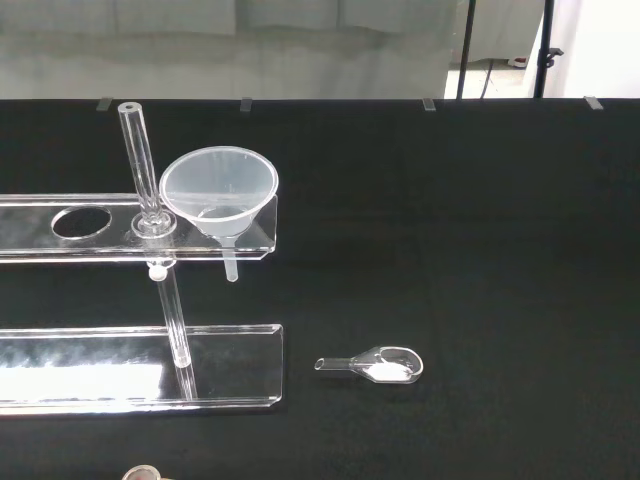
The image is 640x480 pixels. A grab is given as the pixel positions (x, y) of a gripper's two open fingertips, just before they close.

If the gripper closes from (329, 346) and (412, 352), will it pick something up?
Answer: No

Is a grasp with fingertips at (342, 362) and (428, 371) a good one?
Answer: Yes

